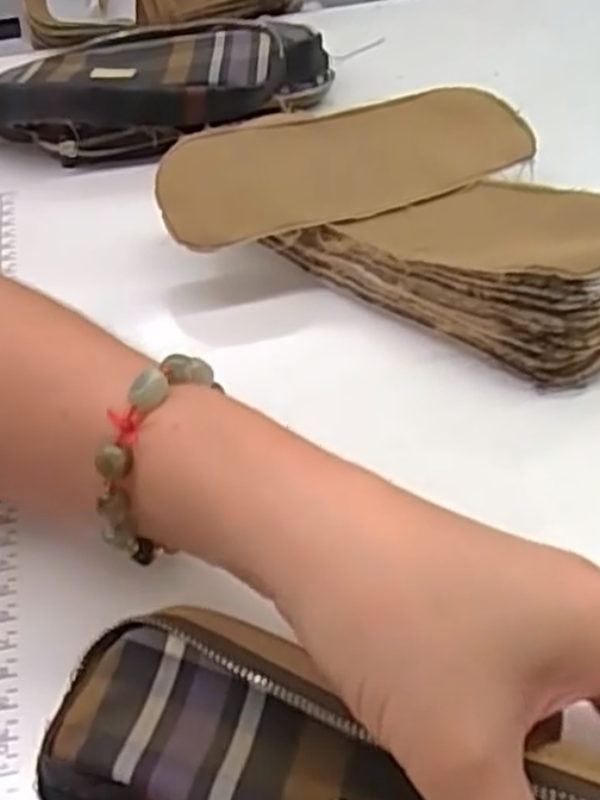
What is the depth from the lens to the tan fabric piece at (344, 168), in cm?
40.1
